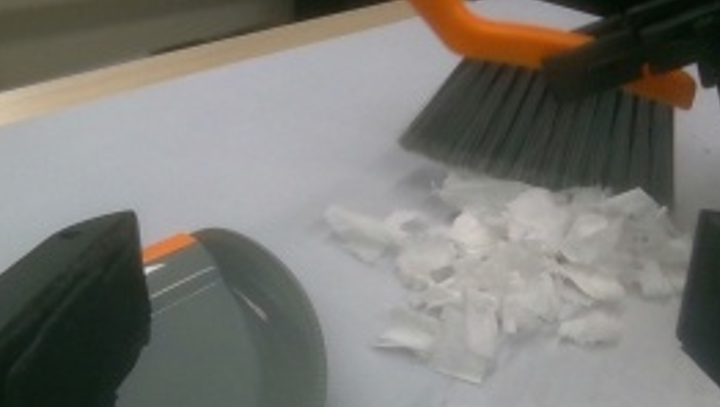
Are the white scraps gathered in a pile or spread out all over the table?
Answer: They are gathered in a loose pile.
Is distance camera to the orange lip located at [169, 248] smaller than 20 cm?
Answer: No.
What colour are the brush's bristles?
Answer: The bristles are dark grey.
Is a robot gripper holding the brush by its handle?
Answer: Yes, it is.
